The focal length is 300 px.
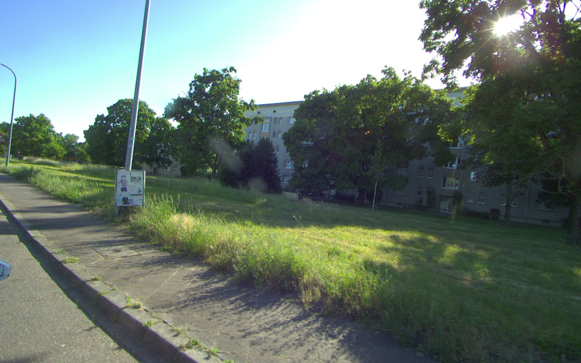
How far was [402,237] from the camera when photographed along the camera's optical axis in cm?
1029

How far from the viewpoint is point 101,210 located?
9.02 metres

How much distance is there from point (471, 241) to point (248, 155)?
36.1m

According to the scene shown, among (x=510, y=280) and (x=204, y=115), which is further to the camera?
(x=204, y=115)

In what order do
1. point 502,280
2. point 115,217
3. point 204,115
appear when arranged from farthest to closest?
point 204,115, point 115,217, point 502,280

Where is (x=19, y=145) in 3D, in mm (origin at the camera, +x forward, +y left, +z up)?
(79211, 72344, 11118)

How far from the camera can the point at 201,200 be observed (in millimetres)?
15477

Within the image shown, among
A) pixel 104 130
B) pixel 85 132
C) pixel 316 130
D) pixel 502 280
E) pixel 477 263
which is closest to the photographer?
pixel 502 280

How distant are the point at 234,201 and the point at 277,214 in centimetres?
463

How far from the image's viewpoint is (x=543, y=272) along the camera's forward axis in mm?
6545

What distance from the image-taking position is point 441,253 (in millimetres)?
7635

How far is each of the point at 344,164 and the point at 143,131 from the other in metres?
51.4

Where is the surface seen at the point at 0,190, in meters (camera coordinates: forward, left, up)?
(12.56, 12.27, -0.05)

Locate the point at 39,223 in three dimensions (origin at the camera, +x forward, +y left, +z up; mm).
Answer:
(6850, 5797, -750)

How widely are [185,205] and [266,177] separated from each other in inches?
1197

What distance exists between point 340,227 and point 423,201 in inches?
1385

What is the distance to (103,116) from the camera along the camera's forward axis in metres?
61.9

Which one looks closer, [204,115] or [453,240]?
[453,240]

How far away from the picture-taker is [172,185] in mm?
23017

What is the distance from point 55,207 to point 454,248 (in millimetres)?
12226

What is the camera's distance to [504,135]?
8.60 metres

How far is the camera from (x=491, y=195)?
123 feet
